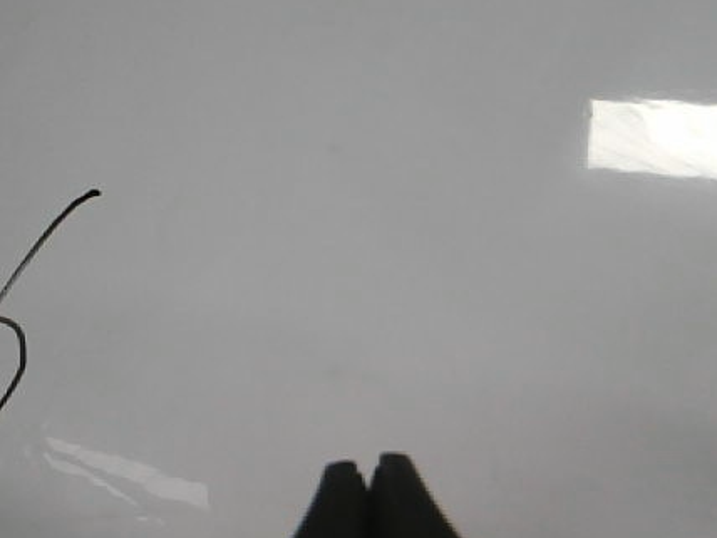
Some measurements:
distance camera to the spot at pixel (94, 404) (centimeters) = 29.2
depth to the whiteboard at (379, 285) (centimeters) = 26.5
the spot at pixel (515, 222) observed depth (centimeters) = 25.4
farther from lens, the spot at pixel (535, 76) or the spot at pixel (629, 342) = spot at pixel (535, 76)
